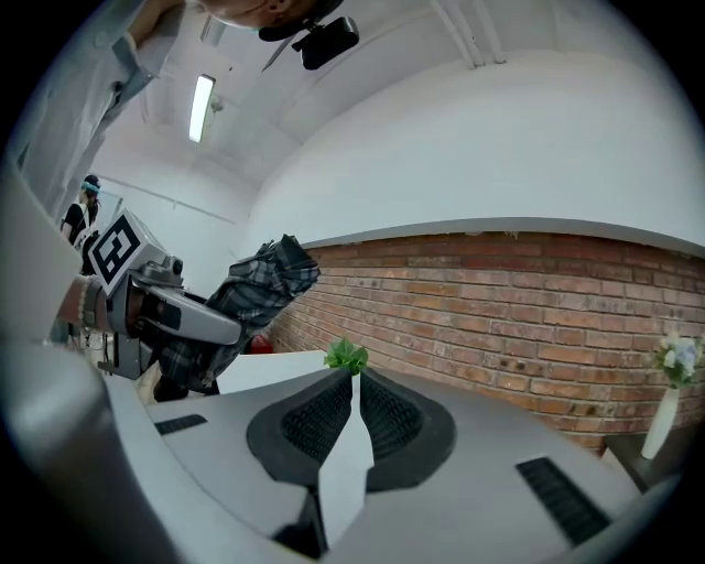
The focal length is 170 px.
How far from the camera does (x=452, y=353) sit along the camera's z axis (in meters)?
0.56

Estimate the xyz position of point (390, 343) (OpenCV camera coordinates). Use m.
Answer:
(0.171, 0.287, 0.741)

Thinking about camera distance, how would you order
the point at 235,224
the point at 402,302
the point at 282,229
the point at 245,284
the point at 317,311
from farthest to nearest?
the point at 235,224 → the point at 282,229 → the point at 317,311 → the point at 402,302 → the point at 245,284

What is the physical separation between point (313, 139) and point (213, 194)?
2.59 m

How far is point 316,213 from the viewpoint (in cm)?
117.1

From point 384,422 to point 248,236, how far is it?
349.2 cm

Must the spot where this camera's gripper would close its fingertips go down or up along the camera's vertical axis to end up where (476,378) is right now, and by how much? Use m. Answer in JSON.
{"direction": "down", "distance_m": 0.297}

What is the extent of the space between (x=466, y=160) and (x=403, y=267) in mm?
550

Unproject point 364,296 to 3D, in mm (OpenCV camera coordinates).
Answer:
(56, 83, 909)

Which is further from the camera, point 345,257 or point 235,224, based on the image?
point 235,224

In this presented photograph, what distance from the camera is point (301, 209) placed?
4.499 feet

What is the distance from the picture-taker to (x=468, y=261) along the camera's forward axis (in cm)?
59.1

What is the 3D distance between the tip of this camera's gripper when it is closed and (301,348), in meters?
1.26

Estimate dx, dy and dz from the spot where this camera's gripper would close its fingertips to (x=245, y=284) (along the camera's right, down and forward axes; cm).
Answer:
(-9.5, -5.0, 3.3)

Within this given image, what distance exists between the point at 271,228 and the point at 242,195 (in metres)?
2.36

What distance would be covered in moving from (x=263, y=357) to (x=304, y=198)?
130.3 cm

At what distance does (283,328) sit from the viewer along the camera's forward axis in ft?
4.76

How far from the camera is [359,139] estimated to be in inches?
41.01

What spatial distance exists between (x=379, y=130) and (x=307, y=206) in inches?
31.52

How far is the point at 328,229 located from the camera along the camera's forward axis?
1.02m

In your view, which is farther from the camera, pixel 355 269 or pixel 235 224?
pixel 235 224

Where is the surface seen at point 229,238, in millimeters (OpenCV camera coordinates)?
(-2613, -914, 2973)

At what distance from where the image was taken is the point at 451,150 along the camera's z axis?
0.56 m

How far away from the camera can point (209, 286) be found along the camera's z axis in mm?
2685

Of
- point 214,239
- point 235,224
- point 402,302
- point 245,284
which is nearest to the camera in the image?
point 245,284

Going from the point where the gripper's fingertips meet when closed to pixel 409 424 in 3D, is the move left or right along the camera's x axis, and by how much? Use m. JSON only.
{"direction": "right", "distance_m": 0.033}

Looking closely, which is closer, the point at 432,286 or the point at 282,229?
the point at 432,286
